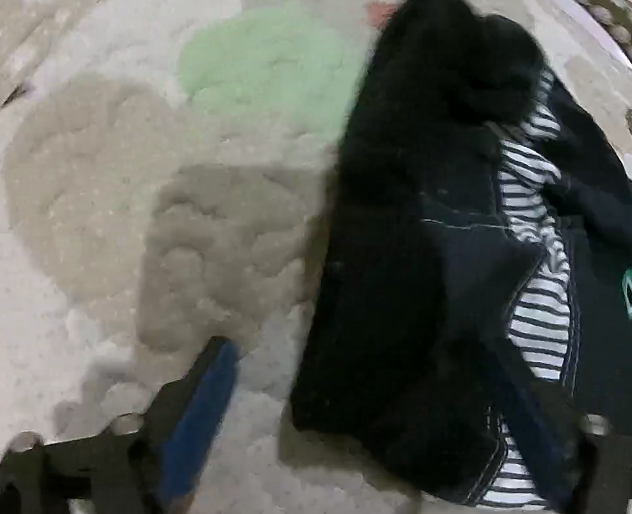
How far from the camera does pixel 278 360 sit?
12.0cm

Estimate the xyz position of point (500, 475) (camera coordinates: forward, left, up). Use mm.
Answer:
(114, -62, -78)

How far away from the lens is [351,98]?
168 mm

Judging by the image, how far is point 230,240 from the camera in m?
0.127

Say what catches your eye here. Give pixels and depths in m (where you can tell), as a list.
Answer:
- dark navy pants (417, 216)
- quilted bedspread (105, 190): 0.116 m

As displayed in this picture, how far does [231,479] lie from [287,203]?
93mm

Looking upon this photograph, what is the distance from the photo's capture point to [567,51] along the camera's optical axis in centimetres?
30.2

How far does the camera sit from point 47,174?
0.361 feet

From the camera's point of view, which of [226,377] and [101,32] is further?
[101,32]

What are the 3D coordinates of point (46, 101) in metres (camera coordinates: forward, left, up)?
(0.116, 0.103, 0.055)

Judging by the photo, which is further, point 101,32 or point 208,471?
point 101,32

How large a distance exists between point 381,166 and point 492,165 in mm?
57

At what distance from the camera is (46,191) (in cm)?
10.8

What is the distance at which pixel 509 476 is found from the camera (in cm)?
11.4

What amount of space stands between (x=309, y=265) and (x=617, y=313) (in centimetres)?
18.7

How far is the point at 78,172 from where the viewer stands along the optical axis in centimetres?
11.4

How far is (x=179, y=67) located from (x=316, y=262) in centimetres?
9.6

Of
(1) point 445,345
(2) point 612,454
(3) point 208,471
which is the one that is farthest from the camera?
(1) point 445,345
